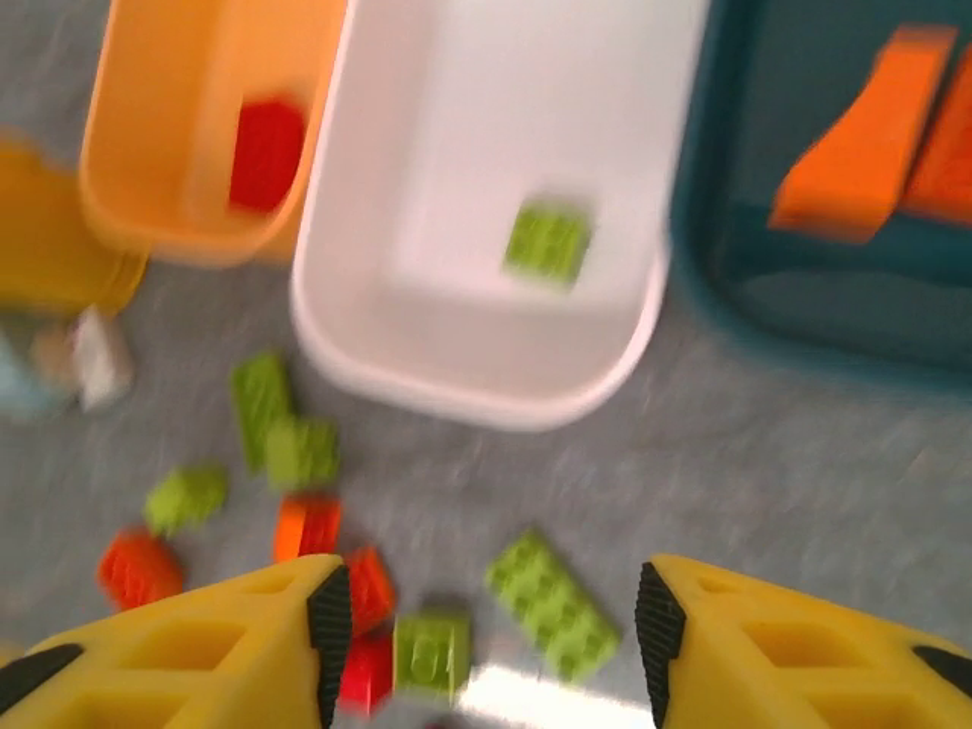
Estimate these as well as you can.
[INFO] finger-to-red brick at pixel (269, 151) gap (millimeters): 312
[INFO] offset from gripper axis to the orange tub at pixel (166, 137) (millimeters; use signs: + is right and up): -204, +36
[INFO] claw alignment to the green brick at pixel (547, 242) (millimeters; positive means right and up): +25, +2
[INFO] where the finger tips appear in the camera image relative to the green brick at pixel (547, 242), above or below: below
